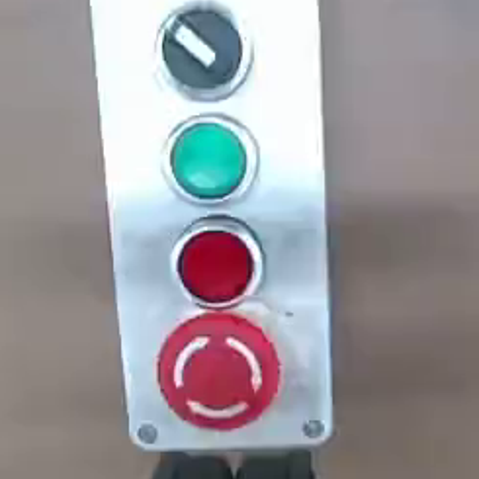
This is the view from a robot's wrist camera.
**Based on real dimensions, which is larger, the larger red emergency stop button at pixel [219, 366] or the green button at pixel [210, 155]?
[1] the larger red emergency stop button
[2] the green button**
[1] the larger red emergency stop button

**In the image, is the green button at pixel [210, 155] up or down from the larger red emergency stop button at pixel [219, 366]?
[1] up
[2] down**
[1] up

